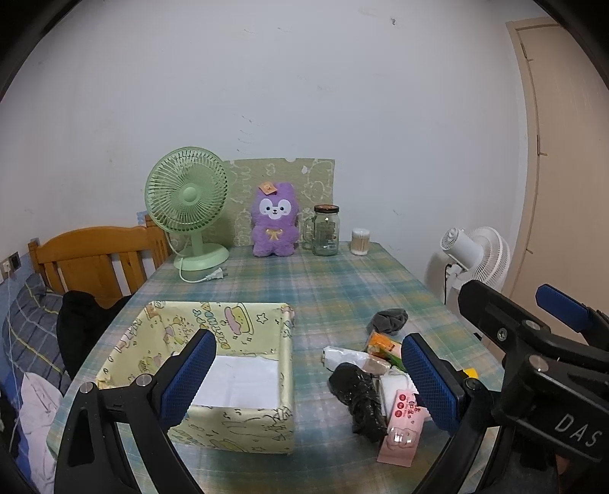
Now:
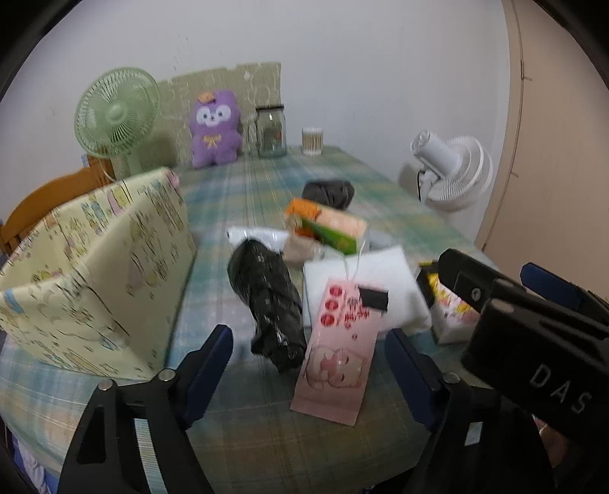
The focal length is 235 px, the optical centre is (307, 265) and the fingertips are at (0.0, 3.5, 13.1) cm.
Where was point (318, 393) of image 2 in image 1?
[392, 451]
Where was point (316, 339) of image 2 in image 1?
[392, 424]
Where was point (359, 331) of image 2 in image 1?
[415, 419]
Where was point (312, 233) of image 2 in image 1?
[384, 356]
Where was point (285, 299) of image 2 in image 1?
[378, 404]
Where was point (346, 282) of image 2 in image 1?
[407, 391]
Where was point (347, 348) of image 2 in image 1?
[408, 428]
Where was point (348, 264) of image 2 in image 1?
[408, 379]
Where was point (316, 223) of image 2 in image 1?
[390, 352]
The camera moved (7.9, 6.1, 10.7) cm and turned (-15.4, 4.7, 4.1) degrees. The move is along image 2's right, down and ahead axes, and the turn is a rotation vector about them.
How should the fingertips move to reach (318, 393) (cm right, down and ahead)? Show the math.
Match in image 1: (392, 451)
Lens distortion: too large to triangulate
Depth ~ 12.1 cm
Right of the camera ~ 0.7 cm
Down from the camera ~ 7.4 cm
From the fingertips = (right, down, depth) - fingertips = (0.7, 7.4, 12.1) - (0.0, 3.5, 13.1) = (0.7, 3.9, -1.0) cm
Between the fingers? no
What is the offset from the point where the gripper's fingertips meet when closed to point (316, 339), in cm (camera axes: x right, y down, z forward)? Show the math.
Match in image 1: (392, 424)
Lens distortion: too large to triangulate
Depth ~ 13.6 cm
Right of the camera = (x - centre x) * depth / focal length = (316 - 307) * 13.6 / 235 = 0.5 cm
Down from the camera = (y - centre y) * depth / focal length = (339 - 265) * 13.6 / 235 = 4.3 cm
From the fingertips = (right, down, depth) - fingertips = (0.5, 4.3, 13.6) - (0.0, 3.5, 13.1) = (0.5, 0.8, 0.5) cm
Between the fingers? maybe
